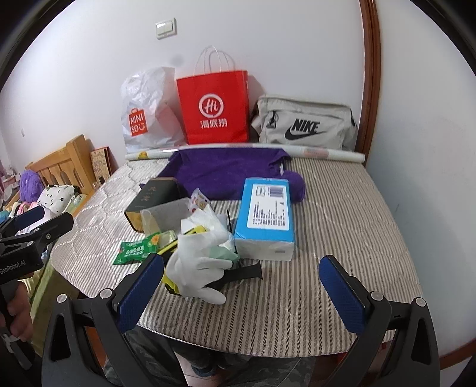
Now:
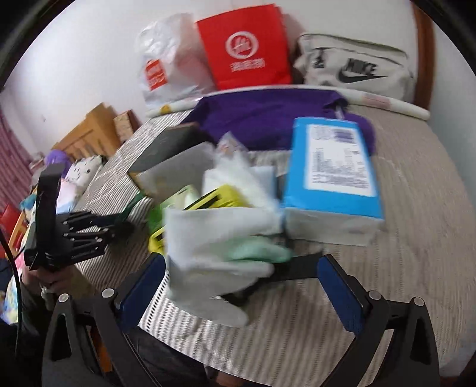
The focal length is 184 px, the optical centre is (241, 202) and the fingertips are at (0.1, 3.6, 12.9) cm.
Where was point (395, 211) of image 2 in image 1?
[316, 238]
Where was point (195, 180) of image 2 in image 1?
[175, 224]
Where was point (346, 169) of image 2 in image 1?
[274, 215]
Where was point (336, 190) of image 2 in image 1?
[266, 228]
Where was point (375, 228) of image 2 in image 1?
[291, 248]
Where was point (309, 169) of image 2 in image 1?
[251, 215]
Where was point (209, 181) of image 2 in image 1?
[186, 225]
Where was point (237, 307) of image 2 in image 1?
[217, 291]
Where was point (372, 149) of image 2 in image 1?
[303, 196]
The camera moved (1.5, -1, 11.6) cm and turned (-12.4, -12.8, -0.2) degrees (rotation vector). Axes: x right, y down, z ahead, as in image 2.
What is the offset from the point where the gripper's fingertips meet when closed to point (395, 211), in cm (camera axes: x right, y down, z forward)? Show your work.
Same point in image 1: (316, 238)
Lens distortion: too large to triangulate
Depth ≈ 17.0 cm
Right of the camera ≈ 19.3 cm
Down from the camera ≈ 1.2 cm
Offset = (right, down, depth) - fingertips = (19.3, 1.2, 17.0) - (0.1, 3.6, 12.9) = (19.2, -2.4, 4.1) cm
Would closing now pinch that exact spot? no
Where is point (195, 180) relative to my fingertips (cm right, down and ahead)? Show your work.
Same point in image 1: (175, 224)
Lens distortion: too large to triangulate
Depth ≈ 23.3 cm
Right of the camera ≈ -6.1 cm
Down from the camera ≈ -2.8 cm
Offset = (right, down, depth) - fingertips = (-6.1, -2.8, 23.3) - (0.1, 3.6, 12.9) = (-6.2, -6.4, 10.4) cm
Would closing now pinch that exact spot? no
